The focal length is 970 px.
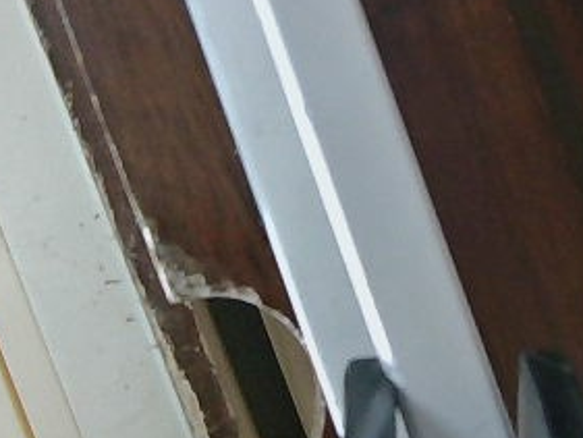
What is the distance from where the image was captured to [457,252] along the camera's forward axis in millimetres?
200

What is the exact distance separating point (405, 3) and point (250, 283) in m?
0.061

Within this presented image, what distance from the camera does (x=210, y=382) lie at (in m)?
0.274

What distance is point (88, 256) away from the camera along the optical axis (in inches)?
11.01

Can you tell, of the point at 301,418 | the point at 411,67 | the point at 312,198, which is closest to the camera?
the point at 312,198

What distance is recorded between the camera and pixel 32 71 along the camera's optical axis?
0.918 feet

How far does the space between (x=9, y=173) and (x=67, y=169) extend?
16mm

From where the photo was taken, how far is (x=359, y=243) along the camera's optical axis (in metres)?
0.140

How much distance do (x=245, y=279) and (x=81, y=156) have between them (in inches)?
4.62

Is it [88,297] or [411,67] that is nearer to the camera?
[411,67]

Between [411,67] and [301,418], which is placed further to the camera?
[301,418]

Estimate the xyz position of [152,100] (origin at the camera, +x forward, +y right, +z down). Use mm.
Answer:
(177, -25, -21)

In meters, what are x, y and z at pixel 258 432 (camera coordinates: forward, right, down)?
(0.275, -0.009, 0.059)

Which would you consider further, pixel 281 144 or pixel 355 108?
pixel 281 144

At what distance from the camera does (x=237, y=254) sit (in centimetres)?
17.8

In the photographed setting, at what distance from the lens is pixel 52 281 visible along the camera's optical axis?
279 mm

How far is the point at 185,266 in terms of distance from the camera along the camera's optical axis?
17.7 cm

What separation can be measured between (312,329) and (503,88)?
7.0 cm

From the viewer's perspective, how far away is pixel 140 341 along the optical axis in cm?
28.0

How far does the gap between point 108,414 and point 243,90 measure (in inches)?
5.72

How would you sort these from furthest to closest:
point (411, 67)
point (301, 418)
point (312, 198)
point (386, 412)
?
point (301, 418) → point (411, 67) → point (312, 198) → point (386, 412)

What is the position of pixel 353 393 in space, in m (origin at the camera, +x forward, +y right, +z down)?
(0.137, 0.009, 0.024)
